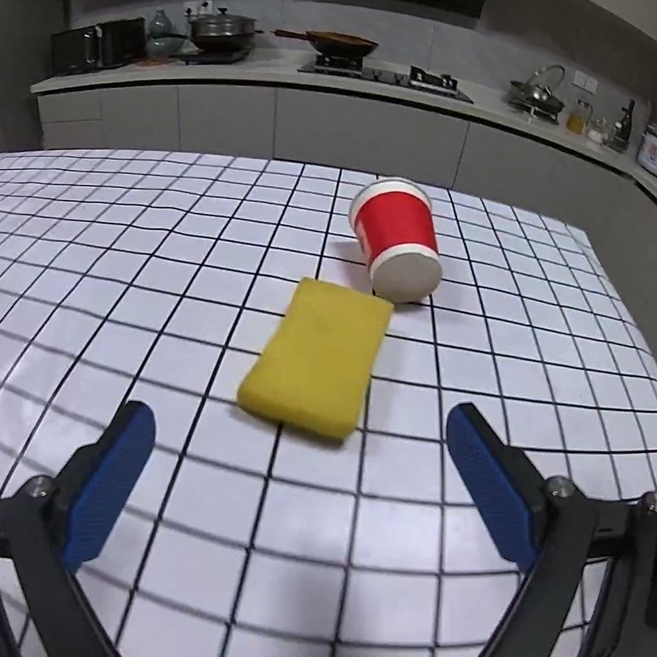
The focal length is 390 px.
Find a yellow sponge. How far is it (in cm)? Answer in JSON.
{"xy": [317, 359], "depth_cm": 21.5}
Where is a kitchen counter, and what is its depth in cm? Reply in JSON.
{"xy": [370, 83], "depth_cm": 130.4}
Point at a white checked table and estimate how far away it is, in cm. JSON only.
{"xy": [54, 298], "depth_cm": 26.6}
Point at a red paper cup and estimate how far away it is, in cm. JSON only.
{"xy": [395, 239], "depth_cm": 26.5}
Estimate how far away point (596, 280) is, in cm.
35.1
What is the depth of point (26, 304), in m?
0.258
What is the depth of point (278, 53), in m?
1.699
